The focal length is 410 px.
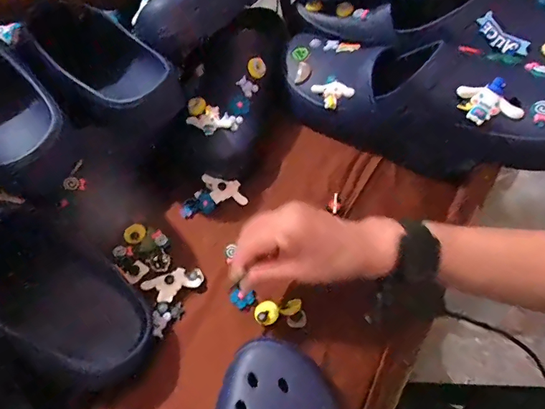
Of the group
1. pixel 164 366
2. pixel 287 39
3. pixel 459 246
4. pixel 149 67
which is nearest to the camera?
pixel 459 246

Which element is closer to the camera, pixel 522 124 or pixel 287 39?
pixel 522 124

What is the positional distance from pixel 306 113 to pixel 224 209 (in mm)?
166

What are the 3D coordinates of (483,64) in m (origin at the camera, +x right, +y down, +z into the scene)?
(0.206, -0.136, 0.398)

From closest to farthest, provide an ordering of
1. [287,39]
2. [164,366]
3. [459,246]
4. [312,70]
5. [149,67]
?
[459,246] < [164,366] < [149,67] < [312,70] < [287,39]

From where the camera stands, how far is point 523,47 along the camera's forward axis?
440mm

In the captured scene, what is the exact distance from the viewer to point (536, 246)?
335 millimetres

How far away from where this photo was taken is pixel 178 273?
0.44 m

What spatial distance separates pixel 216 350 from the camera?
404mm

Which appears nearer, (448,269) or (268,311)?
(448,269)

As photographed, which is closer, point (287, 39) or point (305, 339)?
point (305, 339)

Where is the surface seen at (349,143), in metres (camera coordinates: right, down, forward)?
(0.097, -0.076, 0.513)

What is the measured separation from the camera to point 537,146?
0.37m

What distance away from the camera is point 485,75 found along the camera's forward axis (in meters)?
0.40

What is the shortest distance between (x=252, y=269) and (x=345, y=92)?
0.25 m

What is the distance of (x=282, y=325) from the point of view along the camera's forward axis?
40.5cm

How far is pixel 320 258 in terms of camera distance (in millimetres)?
335

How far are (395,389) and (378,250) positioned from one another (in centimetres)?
14.6

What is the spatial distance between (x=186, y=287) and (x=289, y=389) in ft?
0.51

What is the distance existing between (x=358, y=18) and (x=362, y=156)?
0.19m

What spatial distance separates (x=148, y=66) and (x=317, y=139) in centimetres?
22.3

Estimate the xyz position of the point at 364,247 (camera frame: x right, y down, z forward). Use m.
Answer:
(0.077, 0.036, 0.340)

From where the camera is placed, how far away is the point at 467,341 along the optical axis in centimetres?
88.9
